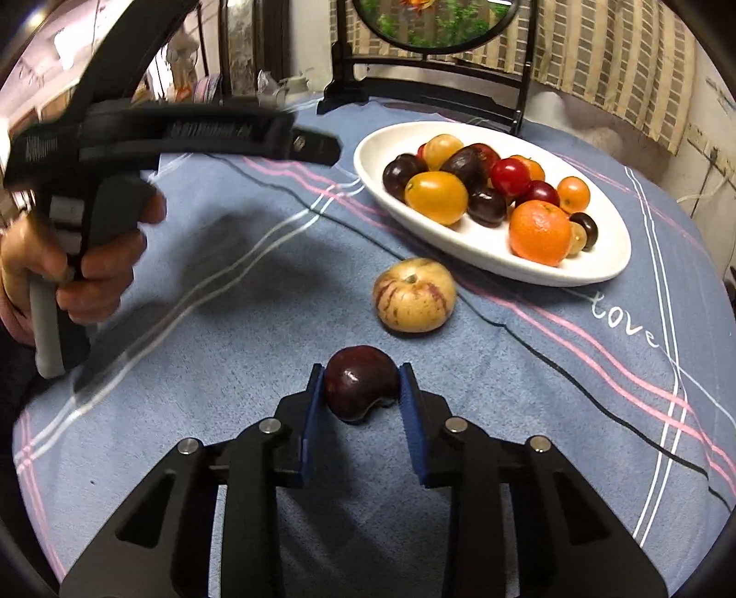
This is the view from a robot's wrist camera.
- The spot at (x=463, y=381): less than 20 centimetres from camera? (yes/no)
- yes
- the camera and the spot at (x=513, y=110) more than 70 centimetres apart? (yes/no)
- no
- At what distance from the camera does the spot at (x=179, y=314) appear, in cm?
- 15.2 centimetres
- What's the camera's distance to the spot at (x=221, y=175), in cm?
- 27.4 centimetres
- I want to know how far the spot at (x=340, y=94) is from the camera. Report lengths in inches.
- 17.4 inches
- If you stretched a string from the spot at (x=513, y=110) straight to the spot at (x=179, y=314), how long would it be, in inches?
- 19.0 inches
